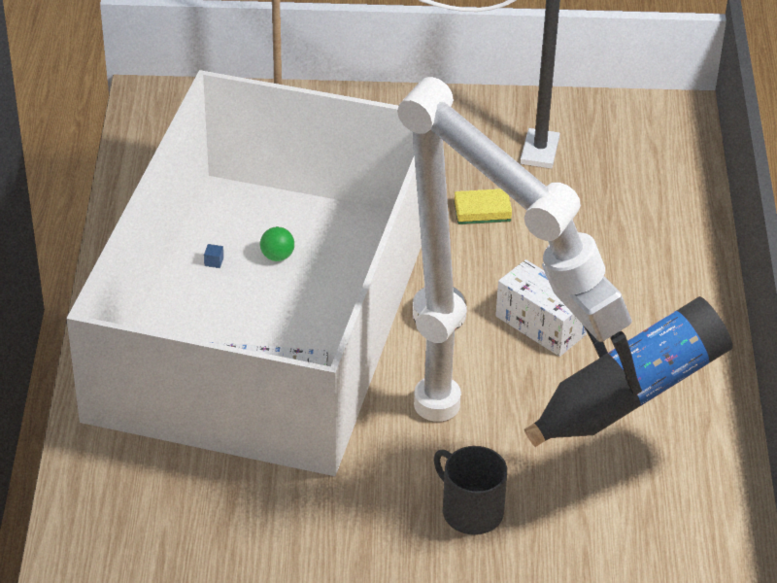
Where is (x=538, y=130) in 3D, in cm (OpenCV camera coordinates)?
(25.7, -27.5, 359.2)

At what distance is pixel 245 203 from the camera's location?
3.521m

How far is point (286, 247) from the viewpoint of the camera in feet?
11.106

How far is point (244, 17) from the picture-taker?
3679 mm

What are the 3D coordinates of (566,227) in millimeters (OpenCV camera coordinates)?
(234, -83, 2752)

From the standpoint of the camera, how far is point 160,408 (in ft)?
10.137

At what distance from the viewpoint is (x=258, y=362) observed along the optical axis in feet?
9.734

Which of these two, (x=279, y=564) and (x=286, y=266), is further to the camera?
(x=286, y=266)

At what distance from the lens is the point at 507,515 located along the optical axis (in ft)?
9.985

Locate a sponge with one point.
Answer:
[482, 206]

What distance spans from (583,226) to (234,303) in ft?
1.979

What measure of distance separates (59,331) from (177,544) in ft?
4.128

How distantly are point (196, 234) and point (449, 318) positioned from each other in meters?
0.601

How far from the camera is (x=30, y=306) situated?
13.294 ft

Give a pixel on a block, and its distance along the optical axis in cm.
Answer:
(214, 256), 338.8 cm

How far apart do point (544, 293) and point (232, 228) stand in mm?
553

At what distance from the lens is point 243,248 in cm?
344.1

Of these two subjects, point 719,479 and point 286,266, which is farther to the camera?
point 286,266

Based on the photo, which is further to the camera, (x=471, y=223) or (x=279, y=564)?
(x=471, y=223)
